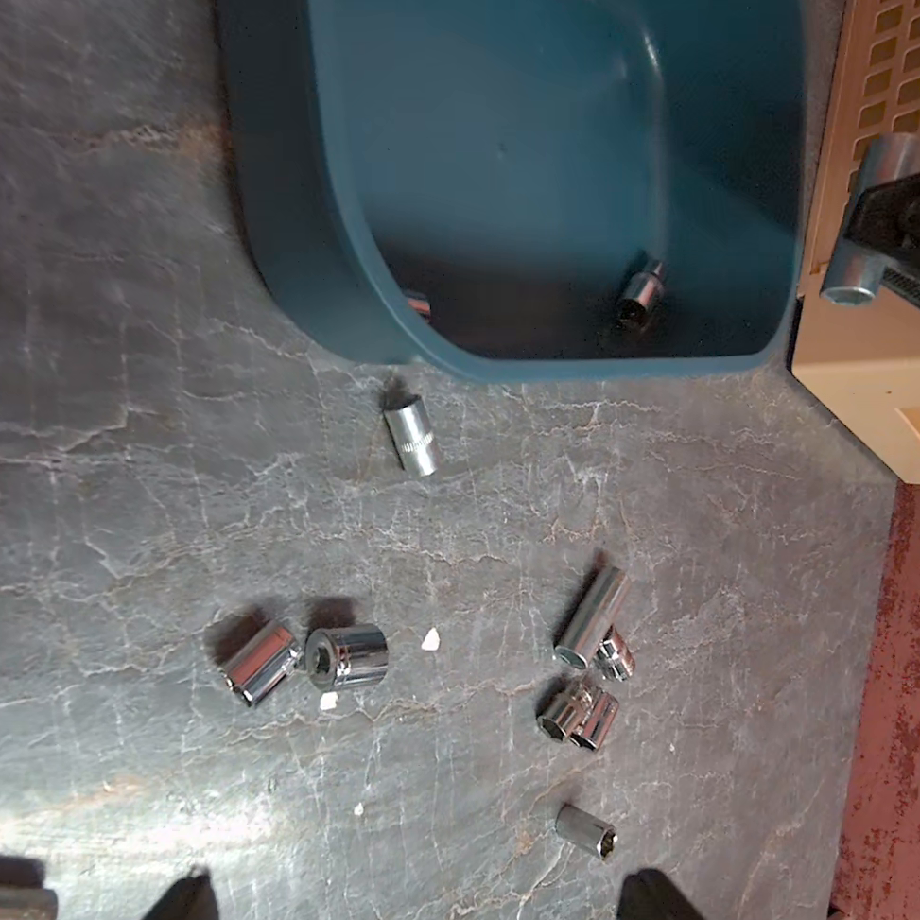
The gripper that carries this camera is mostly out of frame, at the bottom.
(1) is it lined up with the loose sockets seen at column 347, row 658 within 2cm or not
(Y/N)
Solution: N
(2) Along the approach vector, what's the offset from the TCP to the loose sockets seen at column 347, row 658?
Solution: 10.2cm
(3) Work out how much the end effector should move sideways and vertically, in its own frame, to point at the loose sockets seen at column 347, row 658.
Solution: 2.2cm left, then 3.3cm down
